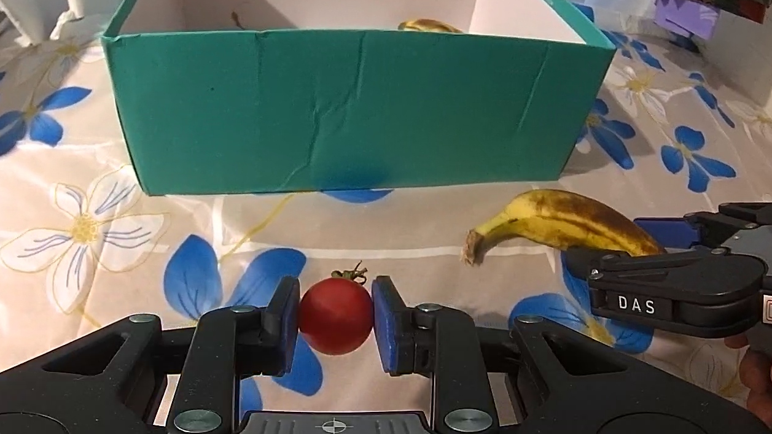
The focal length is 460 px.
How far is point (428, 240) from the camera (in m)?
0.258
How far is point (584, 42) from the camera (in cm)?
25.7
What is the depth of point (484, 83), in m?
0.235
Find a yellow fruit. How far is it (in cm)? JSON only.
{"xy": [557, 218], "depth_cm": 24.5}
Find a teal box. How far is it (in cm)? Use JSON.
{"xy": [264, 66], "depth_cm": 21.3}
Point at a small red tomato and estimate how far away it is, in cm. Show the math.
Position in the image: (336, 307)
Edge pixels: (335, 277), (335, 355)
Span in the image = 355 − 277 = 78 px
Actual span ≈ 2.5 cm
Depth = focal length × actual span ÷ span in the image = 460 × 2.5 ÷ 78 = 14.7 cm
